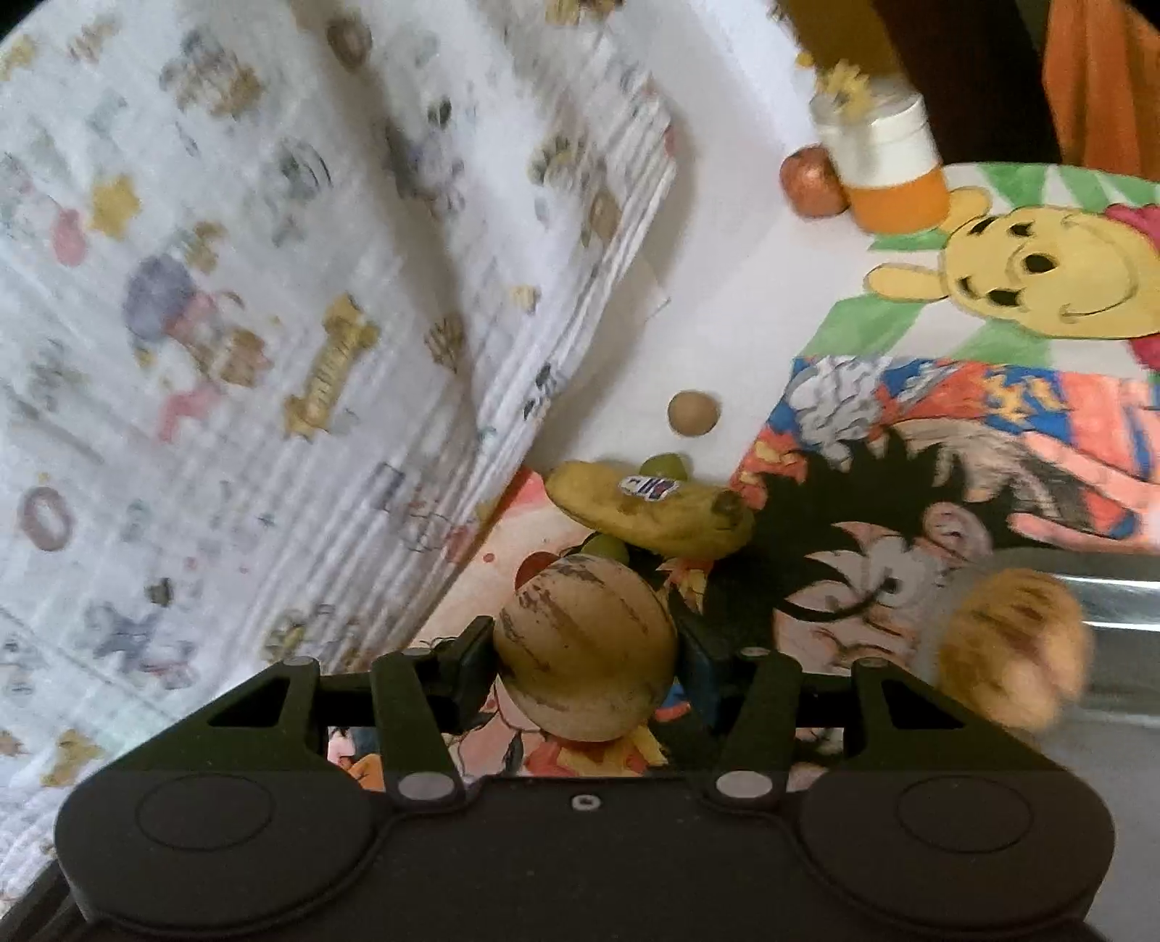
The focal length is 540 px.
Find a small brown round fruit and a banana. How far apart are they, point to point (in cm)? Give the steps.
Small brown round fruit: pixel (811, 185), depth ≈ 34.7 cm
Banana: pixel (670, 518), depth ≈ 23.5 cm
Gap across the image ≈ 29.1 cm
Depth gap = 34.7 - 23.5 = 11.2 cm
Total distance = √(gap across the image² + depth gap²) = √(29.1² + 11.2²) = 31.2 cm
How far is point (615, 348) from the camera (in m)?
0.362
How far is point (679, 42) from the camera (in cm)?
31.2
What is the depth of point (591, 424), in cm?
36.3
